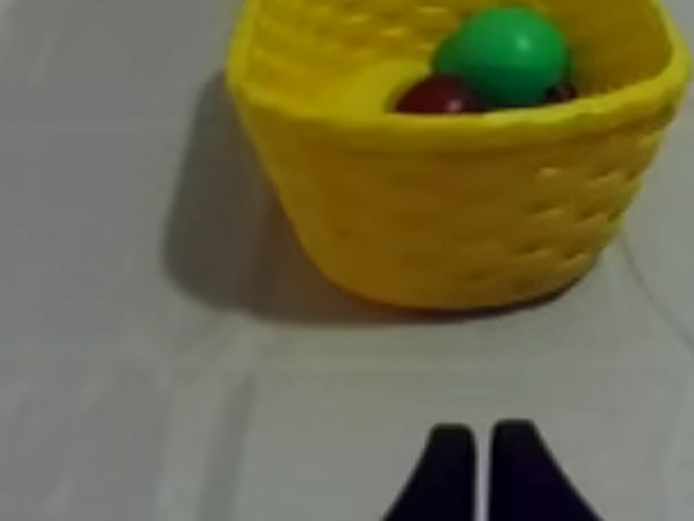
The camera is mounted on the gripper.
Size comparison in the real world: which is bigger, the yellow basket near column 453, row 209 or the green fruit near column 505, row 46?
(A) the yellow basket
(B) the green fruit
(A)
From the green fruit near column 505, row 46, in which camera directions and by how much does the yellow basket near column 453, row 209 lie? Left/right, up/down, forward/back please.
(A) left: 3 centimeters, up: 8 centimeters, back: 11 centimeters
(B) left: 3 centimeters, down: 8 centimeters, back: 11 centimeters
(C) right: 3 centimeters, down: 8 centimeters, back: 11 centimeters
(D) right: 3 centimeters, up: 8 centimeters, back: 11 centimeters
(B)
